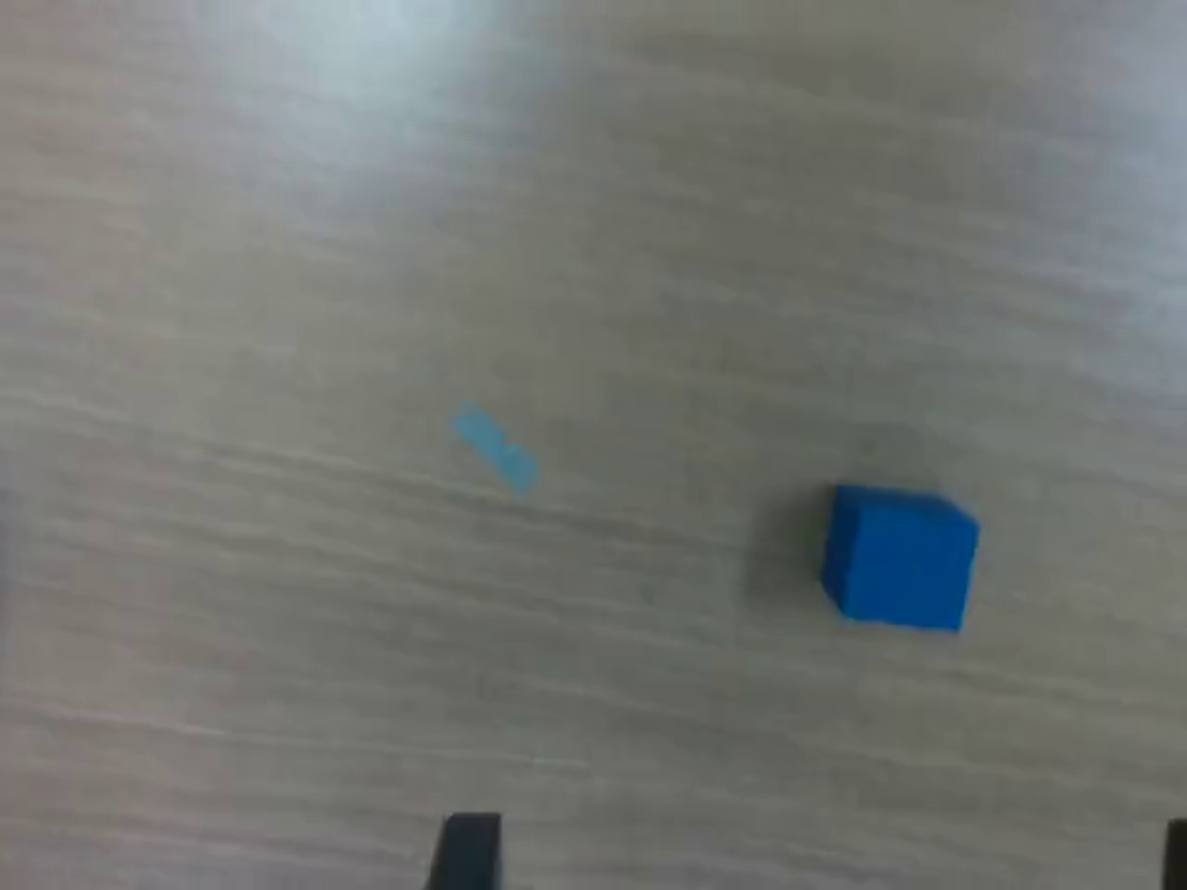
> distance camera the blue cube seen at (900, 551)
23.9 centimeters
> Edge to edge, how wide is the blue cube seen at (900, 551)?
3.1 centimeters
